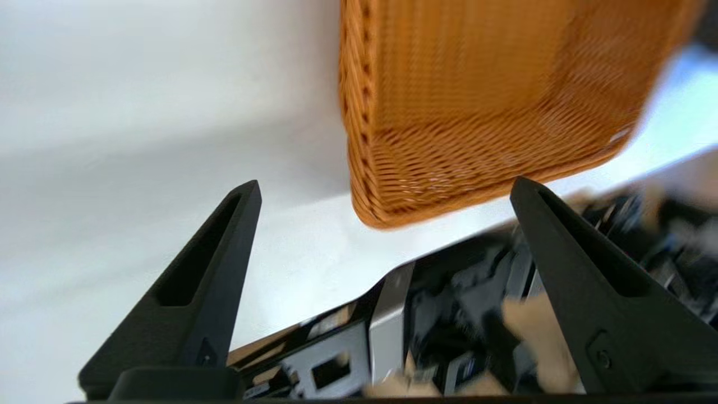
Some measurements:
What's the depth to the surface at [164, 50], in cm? about 21.4 centimetres
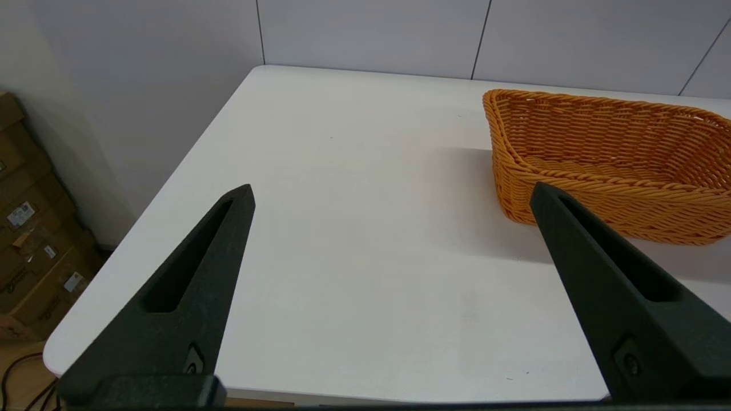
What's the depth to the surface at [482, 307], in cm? about 32.2 centimetres
